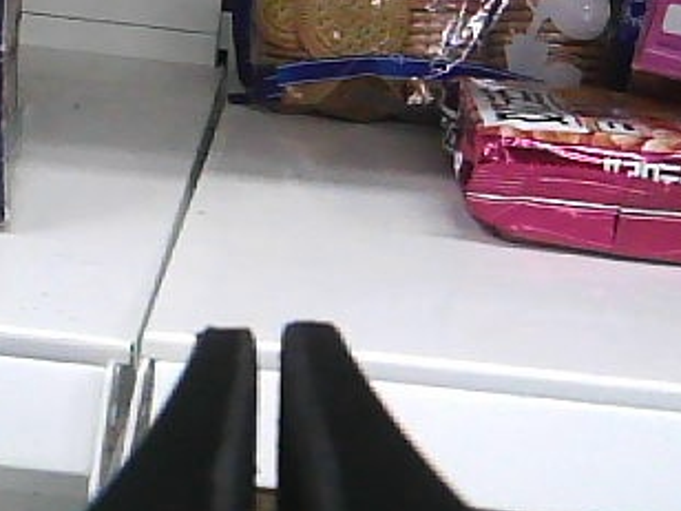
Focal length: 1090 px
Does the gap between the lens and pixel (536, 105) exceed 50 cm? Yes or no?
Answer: no
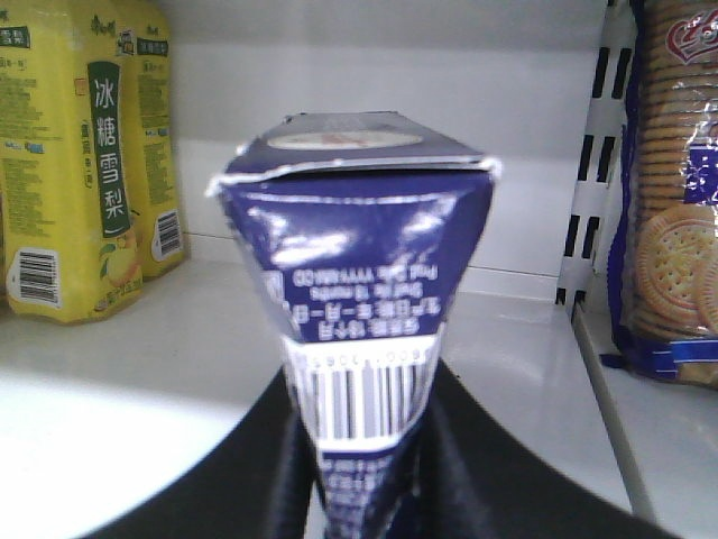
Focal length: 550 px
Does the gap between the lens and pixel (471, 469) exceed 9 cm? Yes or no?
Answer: no
